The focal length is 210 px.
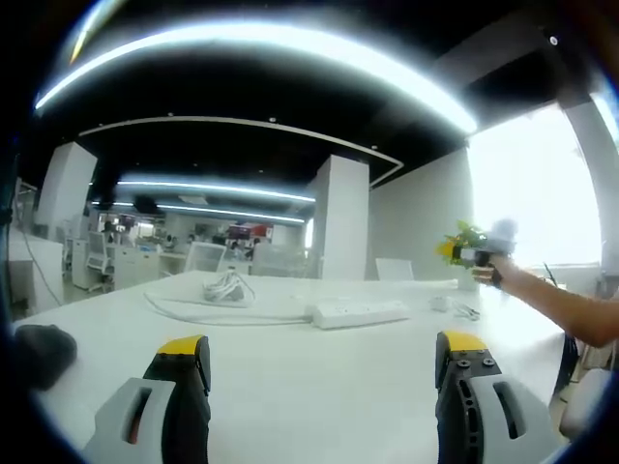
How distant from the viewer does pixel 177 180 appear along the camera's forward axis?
3704mm

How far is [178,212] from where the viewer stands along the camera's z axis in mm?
4076

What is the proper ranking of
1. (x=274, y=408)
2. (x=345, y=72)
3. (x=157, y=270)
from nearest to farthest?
1. (x=274, y=408)
2. (x=345, y=72)
3. (x=157, y=270)

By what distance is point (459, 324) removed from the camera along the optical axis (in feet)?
0.99

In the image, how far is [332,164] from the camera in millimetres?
3146

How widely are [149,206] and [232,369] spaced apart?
5.56 m

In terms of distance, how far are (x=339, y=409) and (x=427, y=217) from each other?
2717 mm

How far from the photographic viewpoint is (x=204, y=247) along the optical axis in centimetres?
151.6

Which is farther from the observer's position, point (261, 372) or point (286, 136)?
point (286, 136)

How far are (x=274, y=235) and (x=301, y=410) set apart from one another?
15.924 feet

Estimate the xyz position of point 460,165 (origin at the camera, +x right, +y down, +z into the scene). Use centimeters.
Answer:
(168.7, -88.8, 184.7)

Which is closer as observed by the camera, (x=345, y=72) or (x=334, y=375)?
(x=334, y=375)

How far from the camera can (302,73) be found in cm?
162.5

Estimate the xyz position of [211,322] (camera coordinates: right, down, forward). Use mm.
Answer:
(-153, 117, 251)

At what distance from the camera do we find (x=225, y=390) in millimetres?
119

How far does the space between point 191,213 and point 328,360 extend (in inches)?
198.95

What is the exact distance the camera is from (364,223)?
328.4 cm
